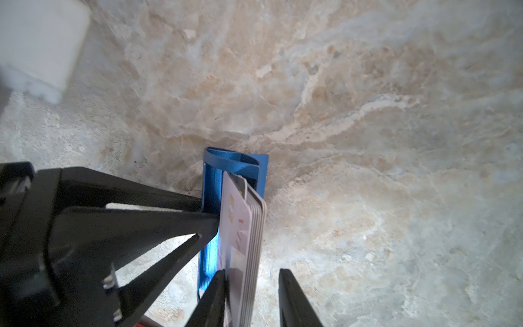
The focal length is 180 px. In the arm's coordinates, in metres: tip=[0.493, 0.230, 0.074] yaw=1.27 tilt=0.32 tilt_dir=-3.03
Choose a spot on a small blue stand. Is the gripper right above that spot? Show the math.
Small blue stand: pixel (209, 181)
Going straight down, the gripper lands at: (250, 281)
Offset right in the picture ≈ -0.034 m
Offset up in the picture ≈ 0.041 m
Picture right, in the arm's axes = (cos(yaw), sin(yaw)) = (cos(1.27), sin(1.27)) = (0.296, 0.955)
Picture up, in the arm's axes = (-sin(yaw), cos(yaw)) = (-0.955, 0.296)
Move = offset right × picture right + offset up × picture up = -0.034 × (0.296, 0.955) + 0.041 × (-0.955, 0.296) = (-0.049, -0.020) m
New position = tip + move = (0.493, 0.230) + (-0.049, -0.020) = (0.444, 0.210) m
Length of the move = √((-0.049)² + (-0.020)²) = 0.053 m
Lined up (within 0.02 m)? 0.053 ≥ 0.02, so no
